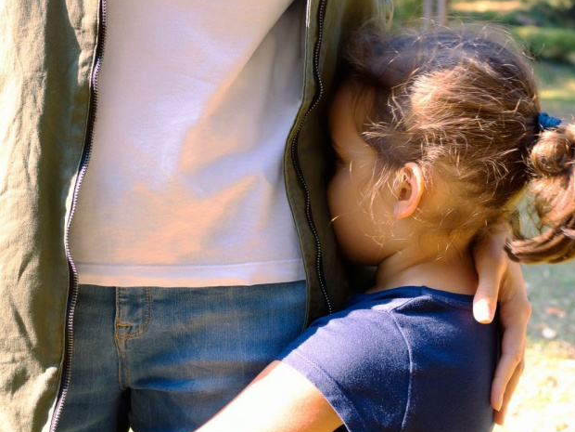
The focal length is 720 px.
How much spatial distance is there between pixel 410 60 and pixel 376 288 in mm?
535

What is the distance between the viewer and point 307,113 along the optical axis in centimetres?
155

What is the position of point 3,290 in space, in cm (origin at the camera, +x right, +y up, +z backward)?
(-54, -14, -137)

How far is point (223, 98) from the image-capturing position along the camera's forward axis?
1510 millimetres

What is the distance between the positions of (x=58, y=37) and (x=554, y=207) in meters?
1.07

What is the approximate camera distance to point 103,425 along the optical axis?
155 cm

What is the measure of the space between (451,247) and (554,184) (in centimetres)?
28

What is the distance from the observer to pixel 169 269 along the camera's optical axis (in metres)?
1.47

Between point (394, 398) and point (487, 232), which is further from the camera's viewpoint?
point (487, 232)

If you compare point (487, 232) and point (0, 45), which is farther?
point (487, 232)

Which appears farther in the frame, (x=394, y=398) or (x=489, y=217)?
(x=489, y=217)

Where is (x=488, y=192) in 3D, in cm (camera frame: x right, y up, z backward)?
(45, 5, -161)

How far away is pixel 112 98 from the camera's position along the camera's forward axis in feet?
4.67

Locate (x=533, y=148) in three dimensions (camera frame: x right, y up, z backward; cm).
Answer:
(54, 15, -157)

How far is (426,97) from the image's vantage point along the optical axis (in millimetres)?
1552

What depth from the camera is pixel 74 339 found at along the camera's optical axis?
1.45 meters

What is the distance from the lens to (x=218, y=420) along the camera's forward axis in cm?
143

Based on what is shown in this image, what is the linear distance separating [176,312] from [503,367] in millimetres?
748

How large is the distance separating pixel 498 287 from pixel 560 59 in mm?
20900

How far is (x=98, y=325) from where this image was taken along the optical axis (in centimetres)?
145

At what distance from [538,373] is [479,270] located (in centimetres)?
265
